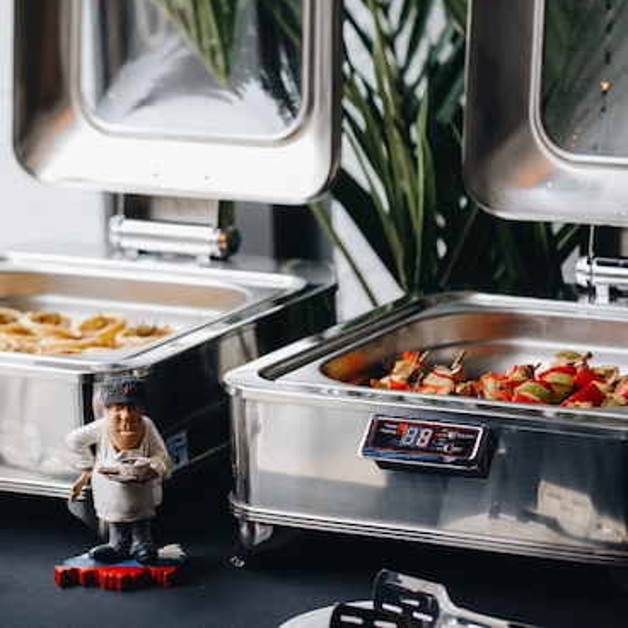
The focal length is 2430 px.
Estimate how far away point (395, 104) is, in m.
2.60
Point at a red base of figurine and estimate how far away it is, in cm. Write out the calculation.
Location: (116, 574)
Opposite edges: (55, 574), (178, 572)
Span in pixels = sqrt((178 - 55)^2 + (574 - 572)^2) = 123 px
True span: about 10.4 cm
Depth = focal length * true span / span in pixels = 2430 * 10.4 / 123 = 205.5 cm
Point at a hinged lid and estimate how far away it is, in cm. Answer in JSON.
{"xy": [181, 11], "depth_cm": 263.3}
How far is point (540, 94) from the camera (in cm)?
244.3
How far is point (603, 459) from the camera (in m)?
1.95
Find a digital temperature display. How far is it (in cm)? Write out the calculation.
Location: (427, 444)
Opposite edges: (364, 437), (490, 453)
Span in pixels = sqrt((490 - 364)^2 + (453 - 437)^2) = 127 px
True span: about 10.4 cm
Depth = focal length * true span / span in pixels = 2430 * 10.4 / 127 = 199.0 cm
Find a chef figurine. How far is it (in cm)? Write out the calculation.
Location: (122, 470)
Opposite edges: (118, 376), (125, 558)
Span in pixels = sqrt((125 - 118)^2 + (558 - 376)^2) = 182 px
True span: about 15.8 cm
Depth = focal length * true span / span in pixels = 2430 * 15.8 / 182 = 211.0 cm
